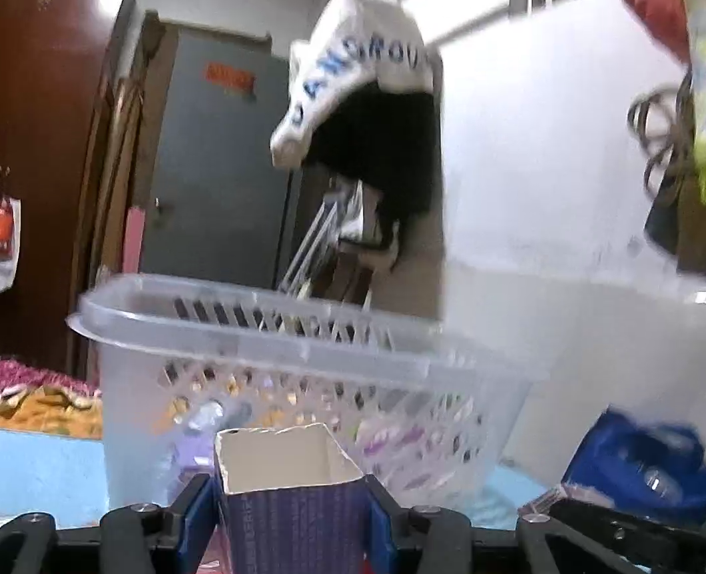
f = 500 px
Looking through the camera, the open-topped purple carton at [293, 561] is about 0.12 metres away.
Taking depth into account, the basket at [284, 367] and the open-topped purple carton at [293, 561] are 0.12 metres apart.
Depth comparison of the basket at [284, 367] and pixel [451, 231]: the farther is pixel [451, 231].
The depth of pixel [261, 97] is 2.64 metres.
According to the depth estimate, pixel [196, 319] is 0.38 metres from the camera.
